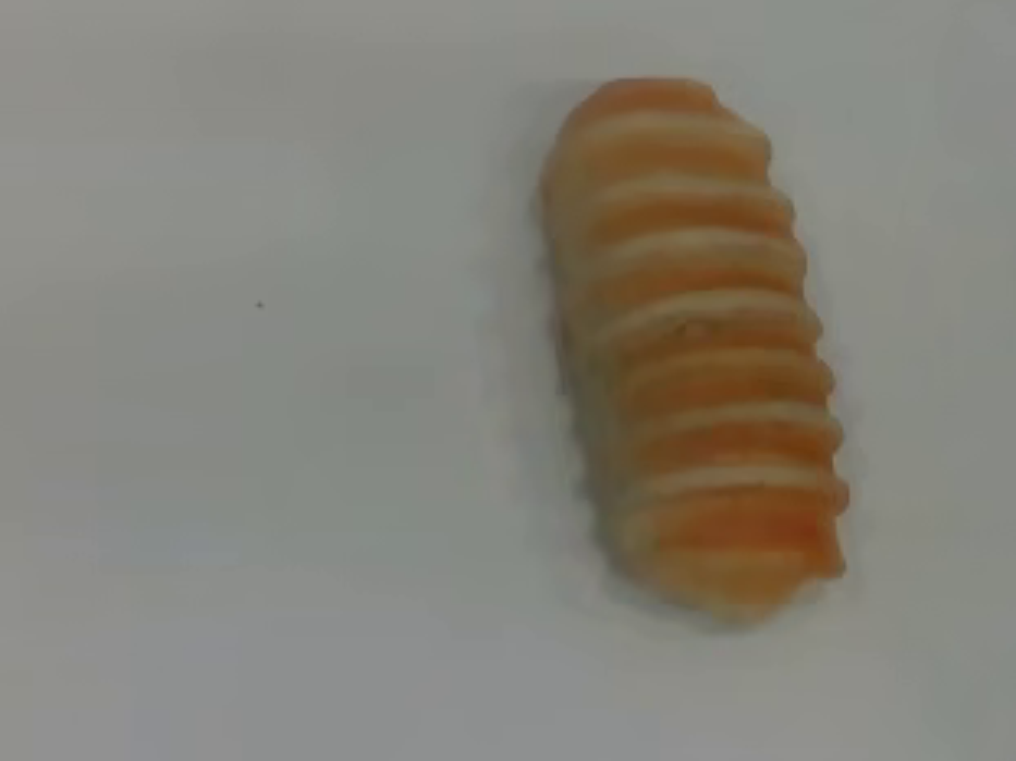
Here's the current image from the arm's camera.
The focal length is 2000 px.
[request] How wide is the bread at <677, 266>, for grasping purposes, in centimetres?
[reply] The bread at <677, 266>: about 6.4 centimetres.
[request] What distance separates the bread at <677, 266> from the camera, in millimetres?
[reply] The depth is 494 millimetres.
